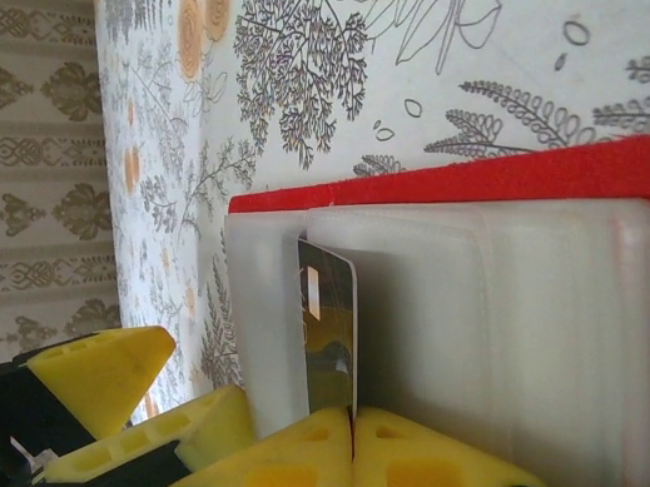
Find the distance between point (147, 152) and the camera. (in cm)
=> Close to 33.3 centimetres.
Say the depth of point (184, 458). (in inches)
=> It's about 5.5 inches away.
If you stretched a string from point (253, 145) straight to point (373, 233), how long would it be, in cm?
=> Estimated: 8.4 centimetres.
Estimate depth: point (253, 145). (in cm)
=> Point (253, 145) sits about 16.7 centimetres away.
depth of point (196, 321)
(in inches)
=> 10.1 inches, roughly.
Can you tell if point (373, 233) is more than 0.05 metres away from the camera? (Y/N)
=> Y
